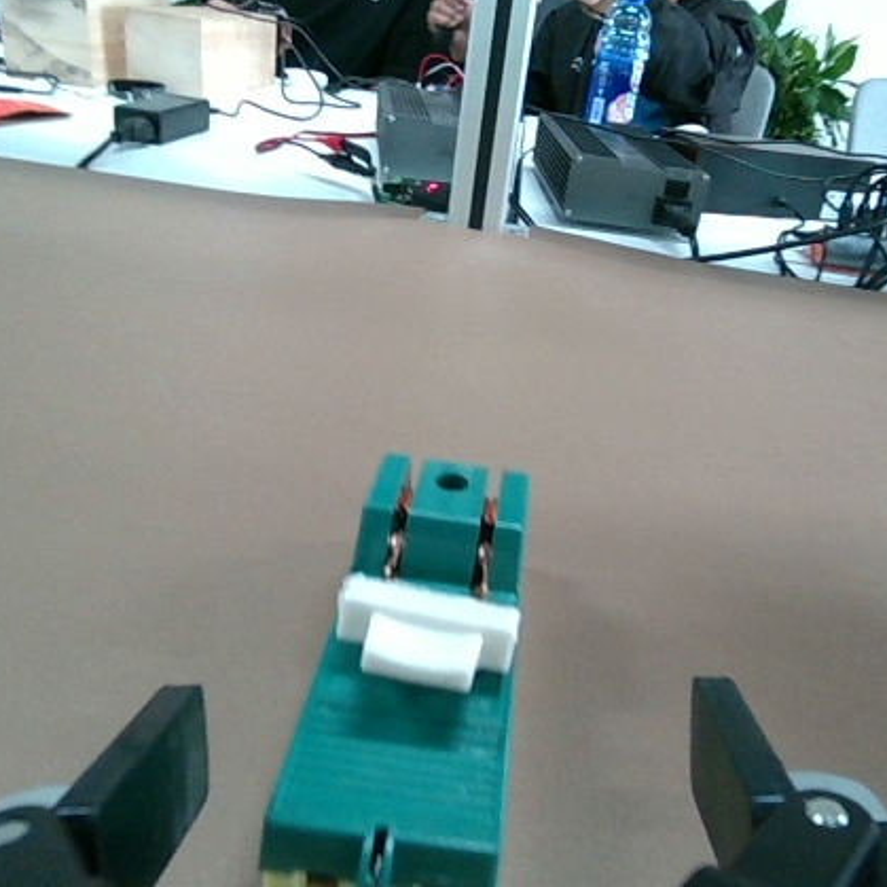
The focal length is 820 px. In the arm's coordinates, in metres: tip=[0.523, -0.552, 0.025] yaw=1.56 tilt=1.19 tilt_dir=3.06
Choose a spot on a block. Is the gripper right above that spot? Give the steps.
Block: pixel (415, 720)
Spot straight below the gripper: (450, 710)
Gap right in the picture ≈ -0.007 m
Gap up in the picture ≈ -0.003 m
Picture right, in the arm's axes = (cos(yaw), sin(yaw)) = (cos(1.56), sin(1.56)) = (0.011, 1.000)
Picture up, in the arm's axes = (-sin(yaw), cos(yaw)) = (-1.000, 0.011)
Move = gap right × picture right + gap up × picture up = -0.007 × (0.011, 1.000) + (-0.003) × (-1.000, 0.011) = (0.003, -0.007) m
Goal = tip + move = (0.523, -0.552) + (0.003, -0.007) = (0.526, -0.559) m
Distance to move = √(0.003² + (-0.007)²) = 0.008 m
Lined up (within 0.02 m)? 0.008 < 0.02, so yes
